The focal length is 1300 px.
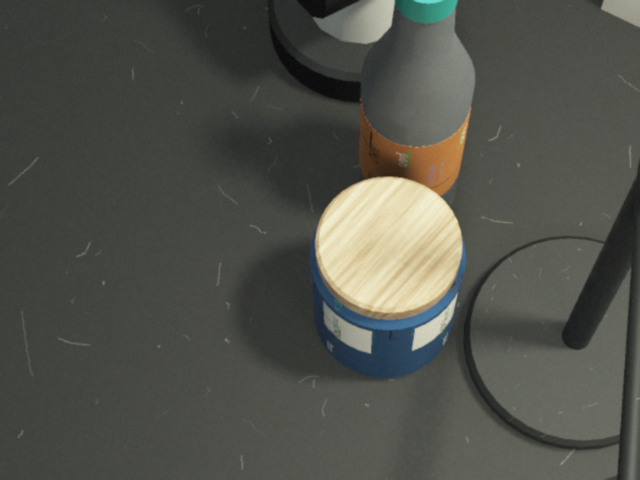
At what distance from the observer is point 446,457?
746 millimetres

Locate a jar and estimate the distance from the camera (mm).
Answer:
(386, 276), 667 mm

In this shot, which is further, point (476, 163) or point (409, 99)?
point (476, 163)

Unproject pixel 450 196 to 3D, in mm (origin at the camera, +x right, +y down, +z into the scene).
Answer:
(79, -26, 784)

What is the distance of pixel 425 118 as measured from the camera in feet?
2.193

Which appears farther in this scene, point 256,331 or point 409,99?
point 256,331

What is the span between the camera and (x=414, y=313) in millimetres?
669

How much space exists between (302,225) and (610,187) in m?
0.193

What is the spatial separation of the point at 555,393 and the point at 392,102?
20.2 centimetres

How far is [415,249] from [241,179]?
18.0cm

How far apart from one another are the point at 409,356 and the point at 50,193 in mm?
254

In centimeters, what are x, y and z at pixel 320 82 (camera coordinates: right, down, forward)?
(0.0, -9.9, 81.9)

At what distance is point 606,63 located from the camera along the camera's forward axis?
84.2cm

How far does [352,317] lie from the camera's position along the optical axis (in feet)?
2.225

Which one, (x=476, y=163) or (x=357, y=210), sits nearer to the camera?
(x=357, y=210)

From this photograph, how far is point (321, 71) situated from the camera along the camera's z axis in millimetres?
808

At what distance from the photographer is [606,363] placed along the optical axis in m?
0.751

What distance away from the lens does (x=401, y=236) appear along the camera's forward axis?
0.675 m
